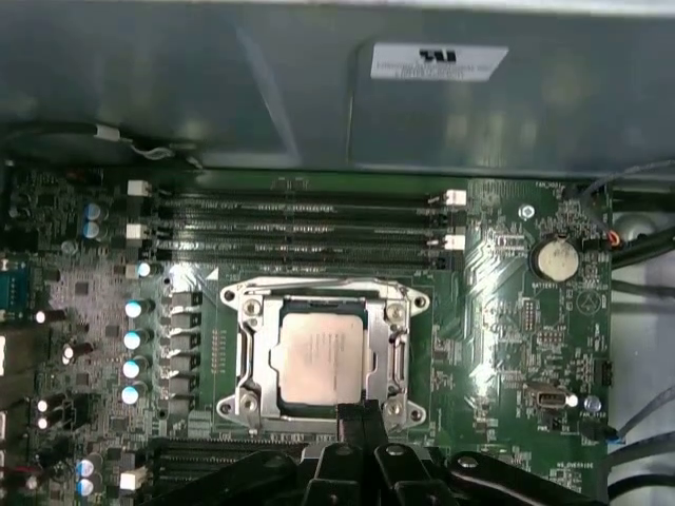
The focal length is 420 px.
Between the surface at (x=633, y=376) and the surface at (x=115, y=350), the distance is 269 mm.
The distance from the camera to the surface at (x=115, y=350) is 207 mm.
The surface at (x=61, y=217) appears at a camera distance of 208 mm.
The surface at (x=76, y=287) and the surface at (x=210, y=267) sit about 68 mm from each other.
